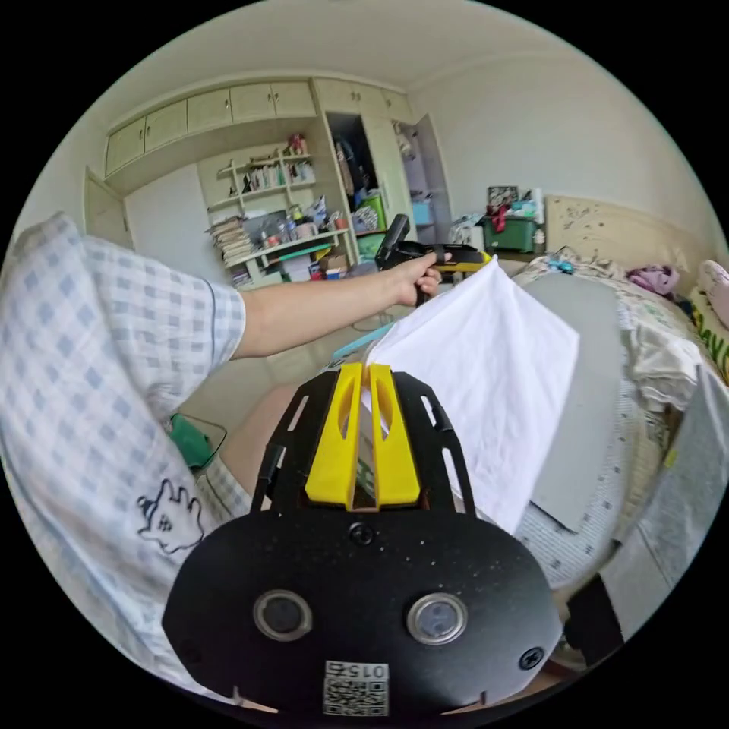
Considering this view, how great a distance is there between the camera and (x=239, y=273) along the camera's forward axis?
1827 mm

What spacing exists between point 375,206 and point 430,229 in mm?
978

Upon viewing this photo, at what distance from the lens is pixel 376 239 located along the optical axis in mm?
2326

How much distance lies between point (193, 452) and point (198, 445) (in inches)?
2.67

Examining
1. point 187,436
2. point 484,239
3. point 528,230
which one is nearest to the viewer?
point 187,436

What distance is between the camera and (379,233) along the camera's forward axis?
7.601 ft

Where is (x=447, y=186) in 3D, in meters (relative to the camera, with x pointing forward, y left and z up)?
(2.046, -1.112, 2.346)

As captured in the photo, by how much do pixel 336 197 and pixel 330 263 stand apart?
2.596ft

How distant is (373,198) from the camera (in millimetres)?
2074

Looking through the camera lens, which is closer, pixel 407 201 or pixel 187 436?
pixel 187 436

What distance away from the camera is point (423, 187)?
89.88 inches

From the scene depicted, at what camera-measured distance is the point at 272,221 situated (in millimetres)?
1919

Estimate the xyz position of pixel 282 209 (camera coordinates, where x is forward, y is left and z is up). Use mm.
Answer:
(2096, 979, 1945)

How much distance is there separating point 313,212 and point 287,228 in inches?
23.12

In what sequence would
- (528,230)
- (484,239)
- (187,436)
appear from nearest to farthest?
(187,436) < (528,230) < (484,239)

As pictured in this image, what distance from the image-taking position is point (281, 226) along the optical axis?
180.4 centimetres

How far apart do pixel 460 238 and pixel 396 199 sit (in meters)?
0.967

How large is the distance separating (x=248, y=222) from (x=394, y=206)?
68.26 inches

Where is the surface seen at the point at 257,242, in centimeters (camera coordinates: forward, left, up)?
(194.7, 113.9, 136.8)

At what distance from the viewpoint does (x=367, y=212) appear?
2112 mm

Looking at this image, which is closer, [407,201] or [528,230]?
[528,230]

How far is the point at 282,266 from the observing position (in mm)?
2121

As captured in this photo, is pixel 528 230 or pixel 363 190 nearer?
pixel 528 230
